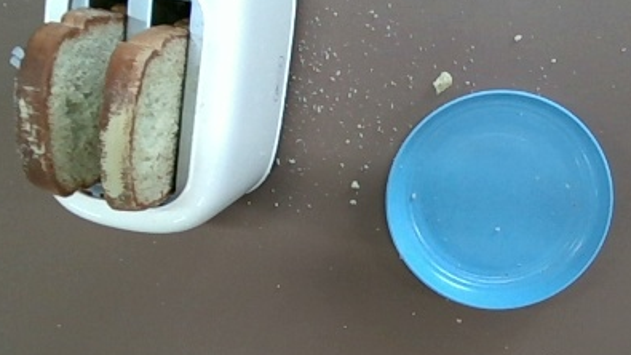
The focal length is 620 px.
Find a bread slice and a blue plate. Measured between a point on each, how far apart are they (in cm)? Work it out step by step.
Bread slice: at (142, 91), depth ≈ 33.7 cm
Blue plate: at (502, 184), depth ≈ 55.8 cm
Offset in the image plane ≈ 24.2 cm
Depth offset = 55.8 - 33.7 = 22.1 cm
Total distance = √(offset in the image plane² + depth offset²) = √(24.2² + 22.1²) = 32.8 cm
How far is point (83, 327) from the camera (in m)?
0.619
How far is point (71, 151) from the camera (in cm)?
36.4
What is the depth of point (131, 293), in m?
0.608
